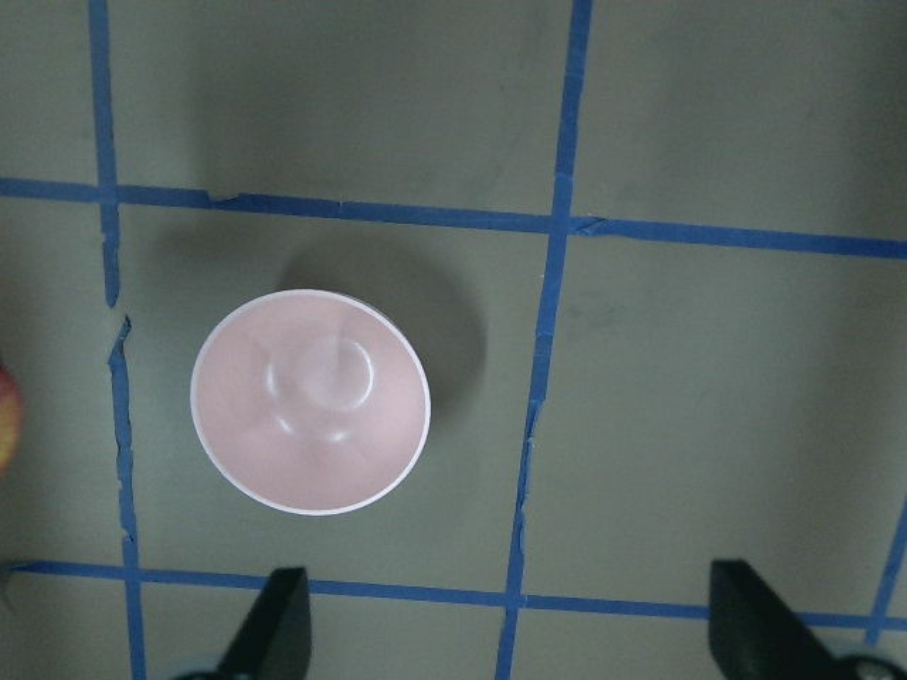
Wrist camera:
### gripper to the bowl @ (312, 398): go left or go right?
Left.

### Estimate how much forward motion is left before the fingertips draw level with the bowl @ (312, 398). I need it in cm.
22.3 cm.

